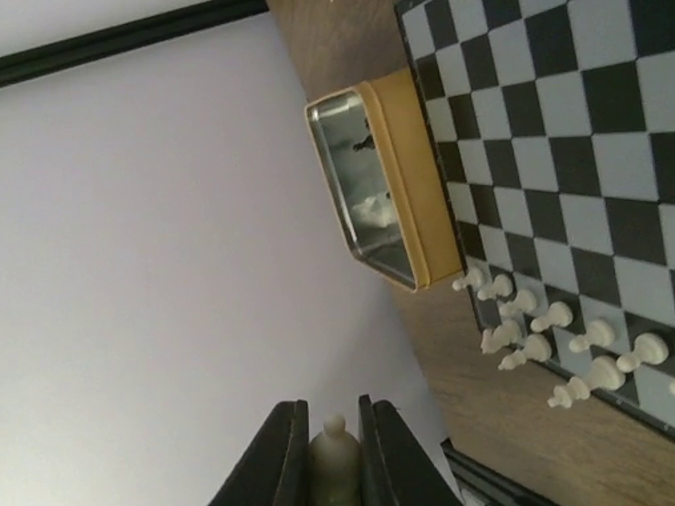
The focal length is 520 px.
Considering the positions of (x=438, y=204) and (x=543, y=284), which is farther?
(x=438, y=204)

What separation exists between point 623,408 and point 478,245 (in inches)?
5.77

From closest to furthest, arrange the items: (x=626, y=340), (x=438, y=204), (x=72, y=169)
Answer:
(x=626, y=340), (x=438, y=204), (x=72, y=169)

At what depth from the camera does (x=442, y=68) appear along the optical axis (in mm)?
355

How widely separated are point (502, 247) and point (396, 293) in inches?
13.18

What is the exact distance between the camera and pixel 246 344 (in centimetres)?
73.2

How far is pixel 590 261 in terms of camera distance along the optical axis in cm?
29.1

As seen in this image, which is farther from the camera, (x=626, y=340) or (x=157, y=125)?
(x=157, y=125)

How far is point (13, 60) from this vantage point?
2.311 ft

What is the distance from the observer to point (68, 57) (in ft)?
2.377

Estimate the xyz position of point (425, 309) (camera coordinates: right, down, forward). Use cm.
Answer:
(10.3, 6.6, 61.3)

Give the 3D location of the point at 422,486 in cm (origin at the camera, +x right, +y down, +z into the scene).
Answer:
(1.0, 2.8, 6.3)

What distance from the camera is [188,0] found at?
2.462ft

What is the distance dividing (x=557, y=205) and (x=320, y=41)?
0.404 metres

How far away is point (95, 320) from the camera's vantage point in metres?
0.702

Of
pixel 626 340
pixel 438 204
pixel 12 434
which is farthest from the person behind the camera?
pixel 12 434

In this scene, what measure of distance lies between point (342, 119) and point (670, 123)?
0.393 metres

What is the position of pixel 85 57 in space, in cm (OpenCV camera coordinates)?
(-36.5, -28.3, 73.5)

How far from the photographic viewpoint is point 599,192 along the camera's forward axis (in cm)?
26.5

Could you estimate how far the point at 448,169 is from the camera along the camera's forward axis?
15.84 inches

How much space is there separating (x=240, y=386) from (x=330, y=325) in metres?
0.153

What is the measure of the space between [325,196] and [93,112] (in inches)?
14.20

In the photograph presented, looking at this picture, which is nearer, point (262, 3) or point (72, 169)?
point (72, 169)
